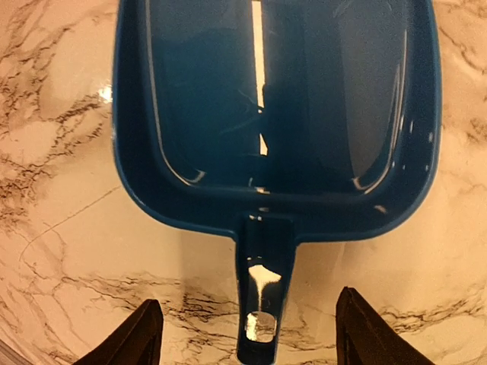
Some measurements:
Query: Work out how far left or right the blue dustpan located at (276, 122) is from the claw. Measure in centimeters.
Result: Right: 1.4 centimeters.
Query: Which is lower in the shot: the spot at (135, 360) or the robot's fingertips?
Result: The spot at (135, 360).
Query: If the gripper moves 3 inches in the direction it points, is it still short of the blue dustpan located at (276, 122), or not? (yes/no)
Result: No.
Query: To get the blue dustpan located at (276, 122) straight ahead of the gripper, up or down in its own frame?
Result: Up.
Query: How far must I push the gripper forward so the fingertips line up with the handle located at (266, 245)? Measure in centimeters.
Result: 2.2 centimeters.
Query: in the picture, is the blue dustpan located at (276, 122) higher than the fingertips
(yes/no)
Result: Yes.
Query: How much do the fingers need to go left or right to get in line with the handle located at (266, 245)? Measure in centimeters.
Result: Right: 1.1 centimeters.
